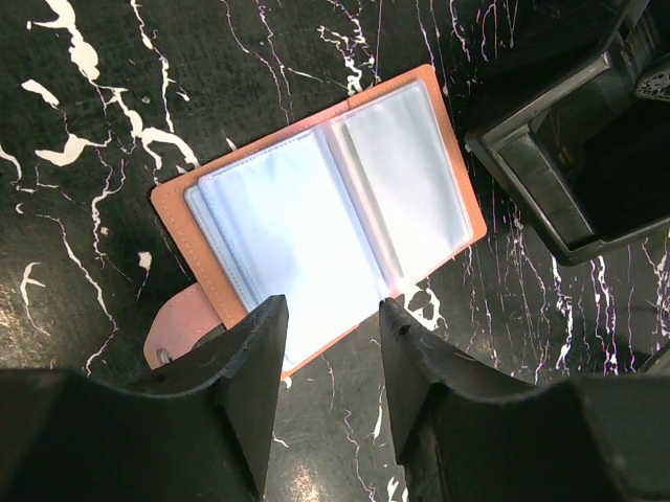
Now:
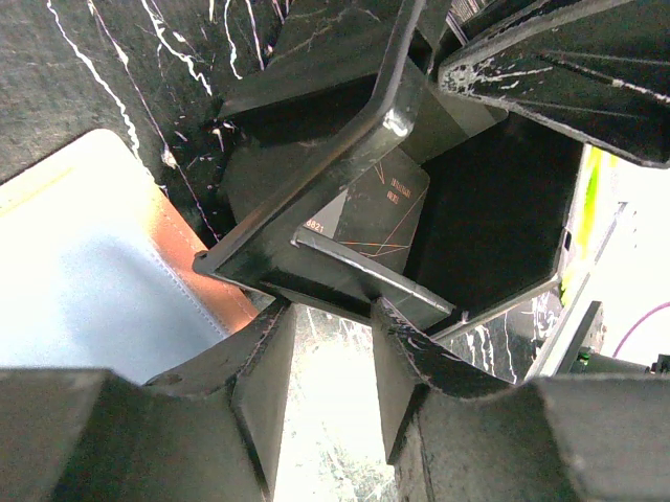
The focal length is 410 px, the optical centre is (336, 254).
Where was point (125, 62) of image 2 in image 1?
[438, 36]
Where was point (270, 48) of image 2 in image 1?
[502, 42]
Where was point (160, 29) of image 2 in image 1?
[455, 23]
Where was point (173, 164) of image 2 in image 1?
[446, 94]
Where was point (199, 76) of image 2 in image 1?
[466, 50]
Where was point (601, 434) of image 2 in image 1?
on the gripper
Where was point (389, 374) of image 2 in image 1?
on the gripper
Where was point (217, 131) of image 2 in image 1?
[468, 82]
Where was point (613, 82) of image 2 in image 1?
out of view
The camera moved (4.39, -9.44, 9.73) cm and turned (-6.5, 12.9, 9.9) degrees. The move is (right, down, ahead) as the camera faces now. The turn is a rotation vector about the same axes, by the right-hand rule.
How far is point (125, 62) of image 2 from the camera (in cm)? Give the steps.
Match in image 1: (438, 36)
Lens distortion: small
With the camera's turn undone = (438, 36) rotated by (6.5, -12.9, -9.9) degrees = (303, -30)
Parallax in x = 303 - 125 = 178 px
Pixels from centre = 303 - 336 = -33 px
Depth = (focal length * move right - pixels from centre * move ahead) / parallax = (410 * 4.39 - (-33) * 9.73) / 178 = (1799.9 - (-321.09)) / 178 = 2120.99 / 178 = 11.9 cm
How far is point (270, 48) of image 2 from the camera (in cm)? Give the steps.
Match in image 1: (502, 42)
Lens distortion: small
With the camera's turn undone = (502, 42) rotated by (6.5, -12.9, -9.9) degrees = (368, -25)
Parallax in x = 368 - 270 = 98 px
Pixels from centre = 368 - 336 = 32 px
Depth = (focal length * move right - pixels from centre * move ahead) / parallax = (410 * 4.39 - 32 * 9.73) / 98 = (1799.9 - 311.36) / 98 = 1488.54 / 98 = 15.2 cm
